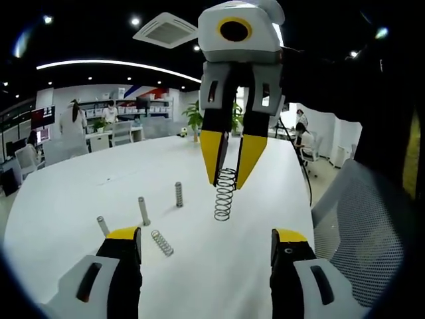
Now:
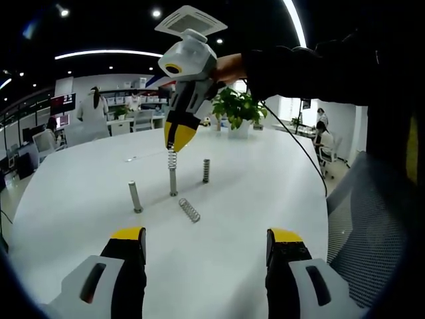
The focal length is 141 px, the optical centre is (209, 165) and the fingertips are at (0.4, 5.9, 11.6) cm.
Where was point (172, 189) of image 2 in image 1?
[144, 219]
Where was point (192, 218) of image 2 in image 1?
[166, 251]
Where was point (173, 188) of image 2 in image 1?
[145, 218]
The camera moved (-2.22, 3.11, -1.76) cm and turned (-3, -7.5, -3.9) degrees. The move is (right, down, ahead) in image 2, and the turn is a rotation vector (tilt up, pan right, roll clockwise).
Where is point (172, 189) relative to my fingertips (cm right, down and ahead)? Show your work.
In image 1: (144, 219)
Lens distortion: too large to triangulate
Depth ≈ 26.7 cm
Right of the camera ≈ -7.3 cm
Down from the camera ≈ 4.7 cm
Offset = (right, down, depth) − fingertips = (-7.3, 4.7, 26.7) − (0.4, 5.9, 11.6) = (-7.7, -1.2, 15.1) cm
Would closing now pinch that exact spot? no
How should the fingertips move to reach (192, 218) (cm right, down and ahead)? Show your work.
In image 1: (166, 251)
Lens distortion: too large to triangulate
Depth ≈ 21.5 cm
Right of the camera ≈ -2.7 cm
Down from the camera ≈ 8.4 cm
Offset = (right, down, depth) − fingertips = (-2.7, 8.4, 21.5) − (0.4, 5.9, 11.6) = (-3.1, 2.5, 9.9) cm
Would closing now pinch that exact spot? no
